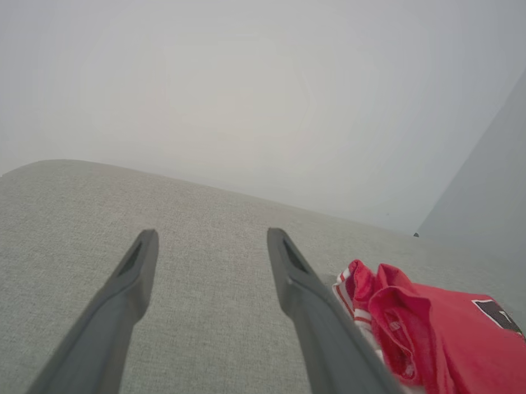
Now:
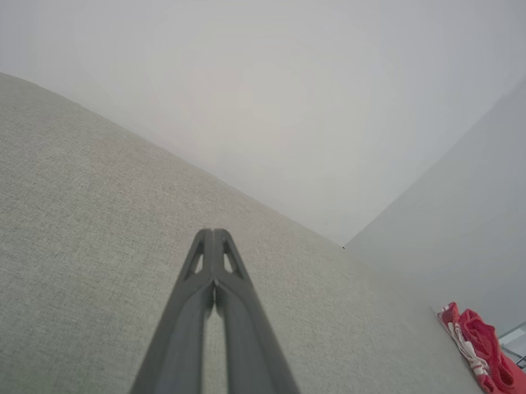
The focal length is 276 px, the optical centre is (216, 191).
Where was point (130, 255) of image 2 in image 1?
[198, 298]
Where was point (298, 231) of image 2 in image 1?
[359, 233]
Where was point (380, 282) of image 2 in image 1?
[467, 266]
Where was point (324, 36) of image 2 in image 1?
[330, 33]
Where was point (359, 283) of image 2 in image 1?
[441, 272]
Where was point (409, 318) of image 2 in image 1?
[510, 298]
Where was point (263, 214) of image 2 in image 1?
[317, 224]
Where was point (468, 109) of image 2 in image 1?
[511, 52]
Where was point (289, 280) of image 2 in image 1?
hidden
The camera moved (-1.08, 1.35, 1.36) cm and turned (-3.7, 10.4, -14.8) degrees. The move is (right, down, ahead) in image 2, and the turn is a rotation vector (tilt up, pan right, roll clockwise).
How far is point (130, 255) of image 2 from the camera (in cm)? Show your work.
Same point in image 1: (198, 298)
Lens distortion: small
With the camera's turn undone = (198, 298) rotated by (3.7, -10.4, 14.8) degrees = (123, 267)
Shift in y = 267 - 255 = 12 px
Pixels from centre = 267 - 191 = 76 px
Depth = (focal length * move down - pixels from centre * move ahead) / shift = (276 * 1.35 - 76 * 1.36) / 12 = (372.6 - 103.36) / 12 = 269.24 / 12 = 22.4 cm
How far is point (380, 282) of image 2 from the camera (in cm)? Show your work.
Same point in image 1: (467, 266)
Lens distortion: too large to triangulate
Depth by eye ~ 41.8 cm
